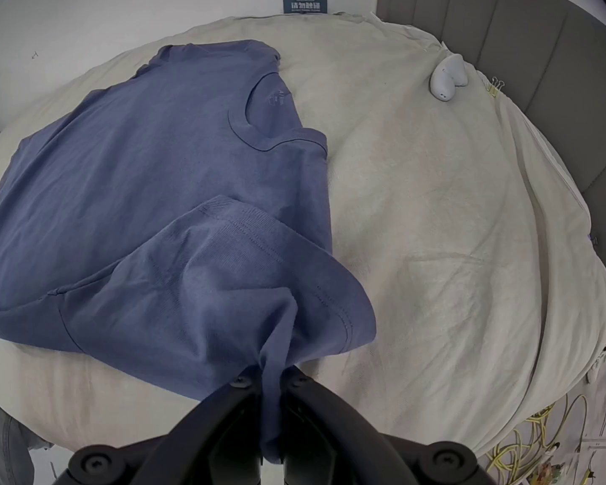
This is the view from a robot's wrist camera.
shallower of the spot at x=77, y=264 and the spot at x=178, y=380: The spot at x=178, y=380.
depth to the spot at x=73, y=208: 0.171 m.
distance camera to the spot at x=208, y=374: 0.116 m.
nearer of the spot at x=320, y=60 and the spot at x=93, y=247: The spot at x=93, y=247.
